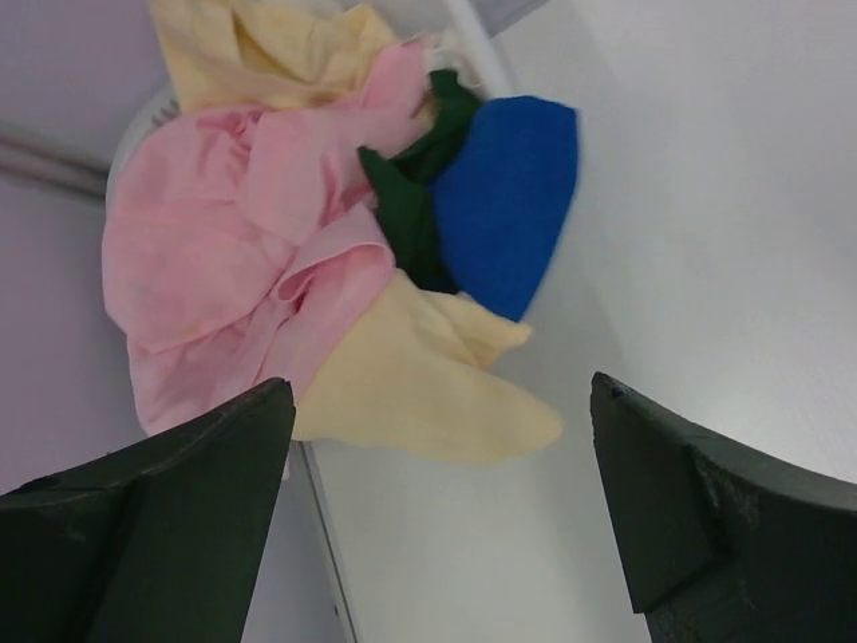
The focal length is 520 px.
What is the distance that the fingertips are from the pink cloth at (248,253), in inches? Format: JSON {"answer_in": 12.8}
